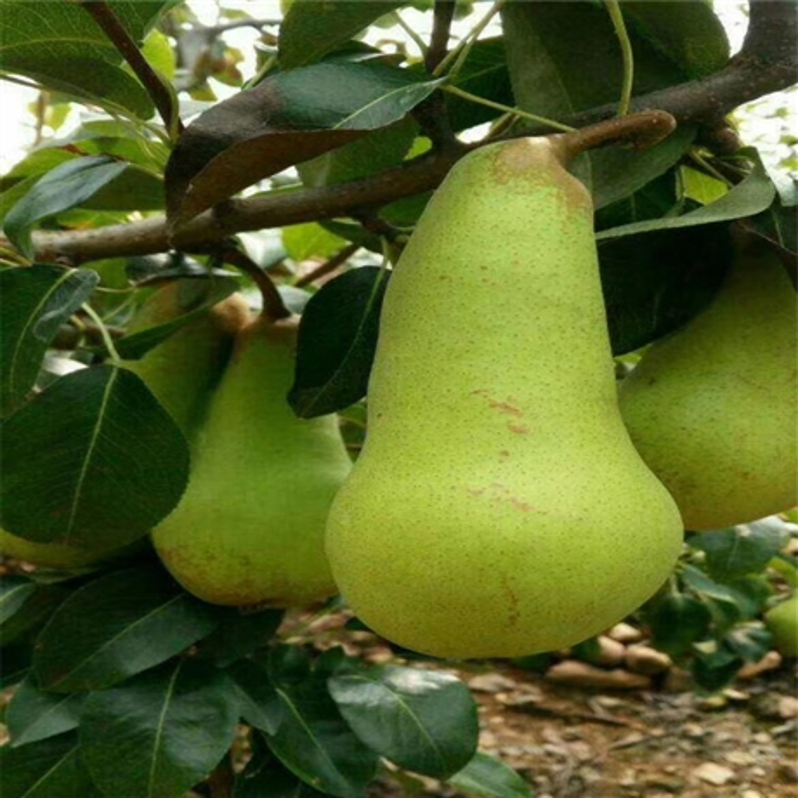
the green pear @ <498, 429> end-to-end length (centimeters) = 12.2
